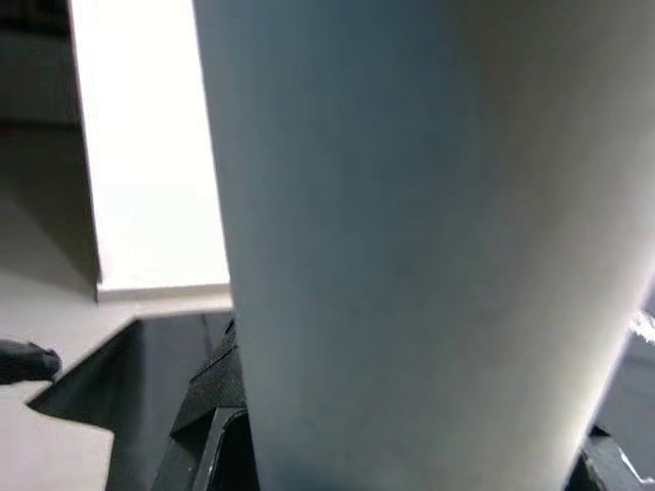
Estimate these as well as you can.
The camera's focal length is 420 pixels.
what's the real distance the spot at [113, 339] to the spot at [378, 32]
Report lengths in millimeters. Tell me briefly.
approx 428 mm
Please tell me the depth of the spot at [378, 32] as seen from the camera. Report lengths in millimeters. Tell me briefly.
Maybe 37 mm.
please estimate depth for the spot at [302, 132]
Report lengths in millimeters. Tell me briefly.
Close to 42 mm.
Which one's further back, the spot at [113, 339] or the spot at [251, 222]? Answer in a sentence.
My answer is the spot at [113, 339].
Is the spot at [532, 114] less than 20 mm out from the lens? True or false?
false
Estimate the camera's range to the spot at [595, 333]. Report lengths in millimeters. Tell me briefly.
Looks like 51 mm.
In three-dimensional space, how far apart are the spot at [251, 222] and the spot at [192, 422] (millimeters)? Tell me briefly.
~36 mm
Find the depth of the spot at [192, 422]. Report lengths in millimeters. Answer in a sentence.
That's 65 mm.
